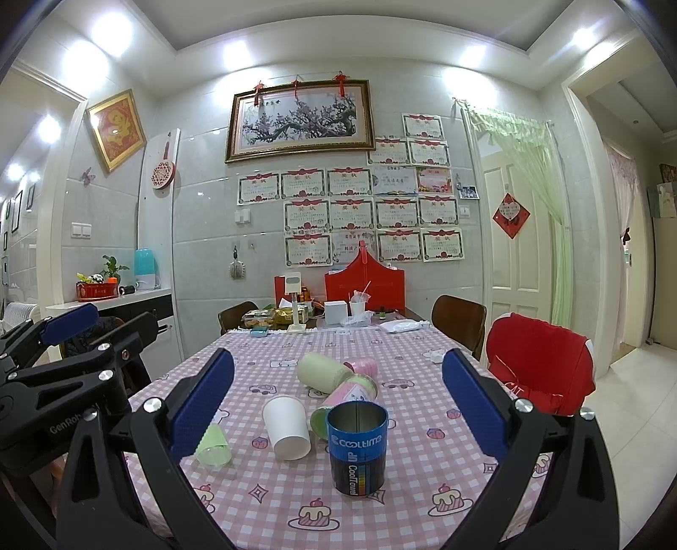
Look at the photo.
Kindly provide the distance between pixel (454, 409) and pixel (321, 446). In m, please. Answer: 0.24
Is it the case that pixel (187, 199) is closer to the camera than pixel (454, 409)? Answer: No
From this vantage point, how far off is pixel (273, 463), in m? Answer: 0.29
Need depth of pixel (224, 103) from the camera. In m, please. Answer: 1.47
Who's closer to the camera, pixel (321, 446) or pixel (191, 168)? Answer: pixel (321, 446)
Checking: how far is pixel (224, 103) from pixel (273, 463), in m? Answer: 2.07
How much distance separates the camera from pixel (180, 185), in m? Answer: 1.50
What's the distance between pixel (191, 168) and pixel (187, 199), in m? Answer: 0.23
